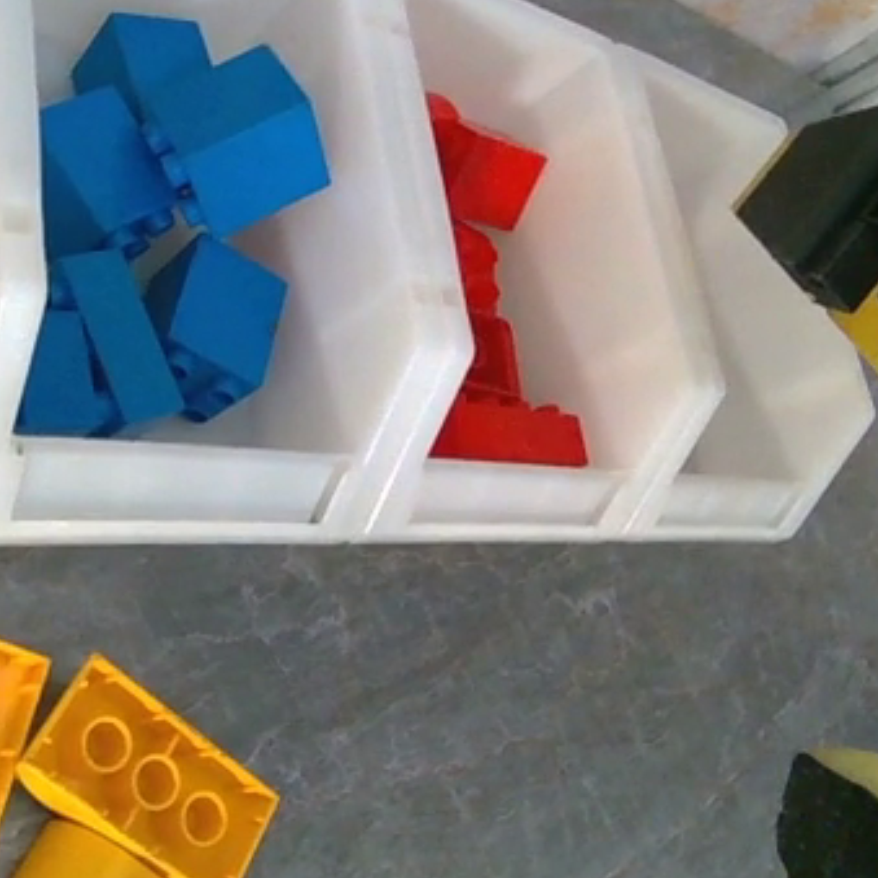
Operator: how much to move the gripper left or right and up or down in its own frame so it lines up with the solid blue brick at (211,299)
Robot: 0.026m to the left, then 0.021m down
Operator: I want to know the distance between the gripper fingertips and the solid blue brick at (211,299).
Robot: about 0.210m
